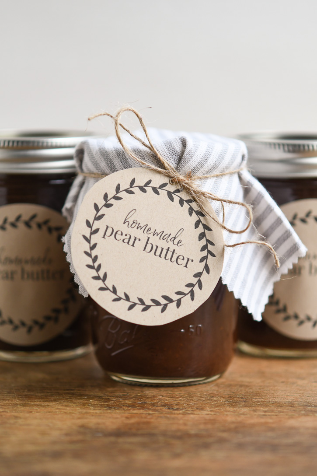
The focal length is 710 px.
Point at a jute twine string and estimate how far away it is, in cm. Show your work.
Location: (179, 178)
Edge pixels: (95, 114), (279, 261)
Span in the image = sqrt((279 - 95)^2 + (261 - 114)^2) = 236 px
Physical span: about 10.3 cm
Distance from the camera = focal length * physical span / span in the image = 710 * 10.3 / 236 = 31.0 cm
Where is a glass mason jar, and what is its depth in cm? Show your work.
Location: (169, 344)
Edge pixels: (96, 357), (235, 334)
Span in the image = sqrt((235 - 96)^2 + (357 - 334)^2) = 141 px
Physical span: about 6.5 cm
Distance from the camera = focal length * physical span / span in the image = 710 * 6.5 / 141 = 32.7 cm
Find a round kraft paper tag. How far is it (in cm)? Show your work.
Location: (145, 248)
Edge pixels: (92, 187), (197, 306)
Span in the image = sqrt((197 - 92)^2 + (306 - 187)^2) = 159 px
Physical span: about 7.0 cm
Distance from the camera = focal length * physical span / span in the image = 710 * 7.0 / 159 = 31.3 cm
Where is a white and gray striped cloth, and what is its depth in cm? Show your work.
Location: (238, 187)
Edge pixels: (89, 138), (297, 260)
Span in the image = sqrt((297 - 89)^2 + (260 - 138)^2) = 241 px
Physical span: about 11.0 cm
Distance from the camera = focal length * physical span / span in the image = 710 * 11.0 / 241 = 32.4 cm
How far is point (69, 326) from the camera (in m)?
0.38
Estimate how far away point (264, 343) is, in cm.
38.2
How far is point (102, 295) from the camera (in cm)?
31.0
